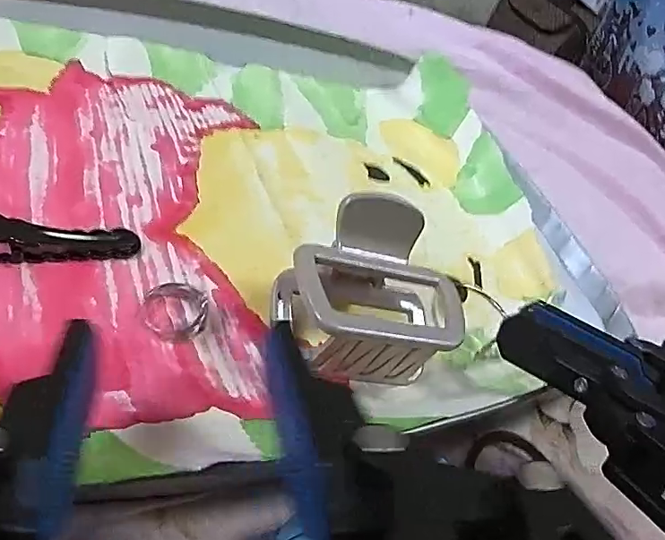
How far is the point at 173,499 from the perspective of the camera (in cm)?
13.4

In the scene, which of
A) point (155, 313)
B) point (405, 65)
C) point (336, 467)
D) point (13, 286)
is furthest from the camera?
point (405, 65)

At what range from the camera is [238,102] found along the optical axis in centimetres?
28.4

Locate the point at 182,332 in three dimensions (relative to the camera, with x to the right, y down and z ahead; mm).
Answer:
(-47, 20, 170)

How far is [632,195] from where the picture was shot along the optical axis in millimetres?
502

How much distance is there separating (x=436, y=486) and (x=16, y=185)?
0.173 m

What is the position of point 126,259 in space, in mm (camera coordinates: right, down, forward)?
(-70, -3, 180)

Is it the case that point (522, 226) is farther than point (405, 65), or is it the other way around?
point (405, 65)

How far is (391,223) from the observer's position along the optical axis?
19.3cm

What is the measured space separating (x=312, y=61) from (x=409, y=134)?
79 millimetres

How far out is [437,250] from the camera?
0.907ft

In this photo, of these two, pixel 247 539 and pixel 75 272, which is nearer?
pixel 247 539

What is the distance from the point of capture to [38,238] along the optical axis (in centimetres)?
15.9

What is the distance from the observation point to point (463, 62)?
0.564 m

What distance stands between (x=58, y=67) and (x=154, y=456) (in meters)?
0.208

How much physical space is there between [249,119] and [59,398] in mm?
218

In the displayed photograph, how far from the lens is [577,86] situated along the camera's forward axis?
66.7 centimetres

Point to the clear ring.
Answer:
[177, 312]
